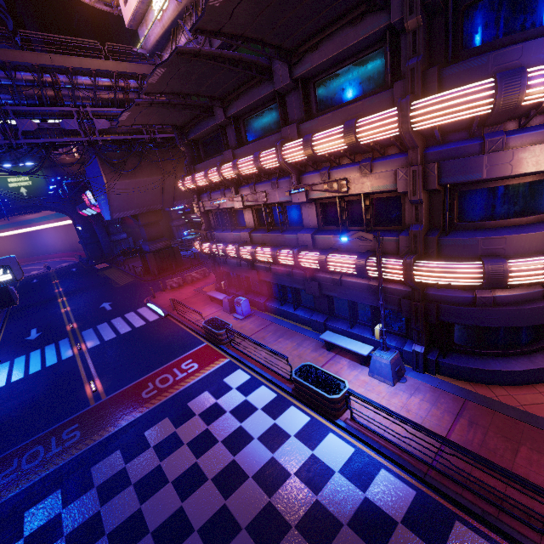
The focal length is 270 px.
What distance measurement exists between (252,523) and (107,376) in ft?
37.4

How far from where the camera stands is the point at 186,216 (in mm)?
62438

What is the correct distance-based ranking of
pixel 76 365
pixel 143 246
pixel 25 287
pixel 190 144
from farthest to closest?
pixel 25 287
pixel 143 246
pixel 190 144
pixel 76 365

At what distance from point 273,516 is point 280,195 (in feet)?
39.7

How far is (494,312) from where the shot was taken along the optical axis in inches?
342

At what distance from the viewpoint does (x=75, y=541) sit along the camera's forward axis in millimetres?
7414

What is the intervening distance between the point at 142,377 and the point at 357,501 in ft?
37.0

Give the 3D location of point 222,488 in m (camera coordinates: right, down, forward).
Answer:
(-1.47, 6.41, 8.05)

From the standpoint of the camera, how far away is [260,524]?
7.04m

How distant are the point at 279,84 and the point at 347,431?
43.9 feet

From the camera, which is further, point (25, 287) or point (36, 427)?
point (25, 287)

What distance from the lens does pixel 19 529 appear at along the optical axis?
26.2ft

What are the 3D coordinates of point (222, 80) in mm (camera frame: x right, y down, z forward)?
(-2191, -8445, 11984)

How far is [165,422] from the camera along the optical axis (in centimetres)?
1090

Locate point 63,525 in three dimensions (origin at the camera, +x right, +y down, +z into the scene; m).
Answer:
(-6.04, 7.34, 7.87)

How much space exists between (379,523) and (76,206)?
198ft

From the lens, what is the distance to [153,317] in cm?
2131

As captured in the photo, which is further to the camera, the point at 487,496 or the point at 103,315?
the point at 103,315

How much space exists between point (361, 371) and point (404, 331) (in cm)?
257

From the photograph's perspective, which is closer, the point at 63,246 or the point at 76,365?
the point at 76,365

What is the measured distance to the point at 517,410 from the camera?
27.7 ft

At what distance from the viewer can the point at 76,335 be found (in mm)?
20719

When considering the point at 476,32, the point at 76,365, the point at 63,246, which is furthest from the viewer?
the point at 63,246
